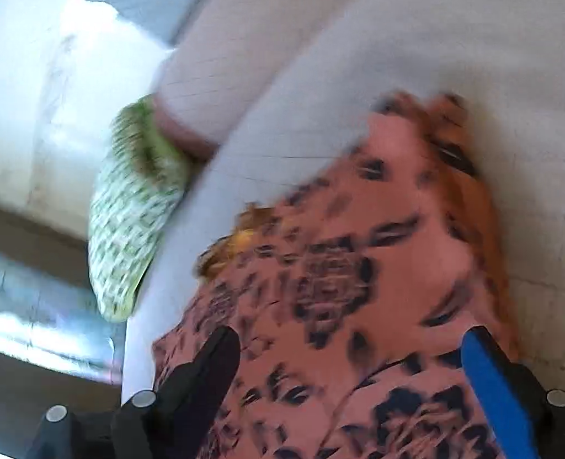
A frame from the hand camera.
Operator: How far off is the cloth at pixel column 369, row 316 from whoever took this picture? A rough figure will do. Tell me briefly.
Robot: Around 160mm.
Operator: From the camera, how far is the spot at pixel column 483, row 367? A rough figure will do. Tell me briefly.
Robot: 81mm, roughly.
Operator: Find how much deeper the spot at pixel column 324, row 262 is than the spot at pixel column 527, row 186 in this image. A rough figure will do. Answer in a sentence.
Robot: The gap is 69mm.
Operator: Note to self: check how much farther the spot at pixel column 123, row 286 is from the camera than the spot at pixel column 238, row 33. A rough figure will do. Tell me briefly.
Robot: About 248mm further away.
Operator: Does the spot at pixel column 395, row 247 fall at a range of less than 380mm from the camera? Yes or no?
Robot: Yes
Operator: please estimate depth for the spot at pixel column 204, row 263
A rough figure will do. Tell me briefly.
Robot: About 393mm from the camera.
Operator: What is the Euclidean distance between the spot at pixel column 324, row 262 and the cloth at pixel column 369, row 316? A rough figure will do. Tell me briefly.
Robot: roughly 58mm
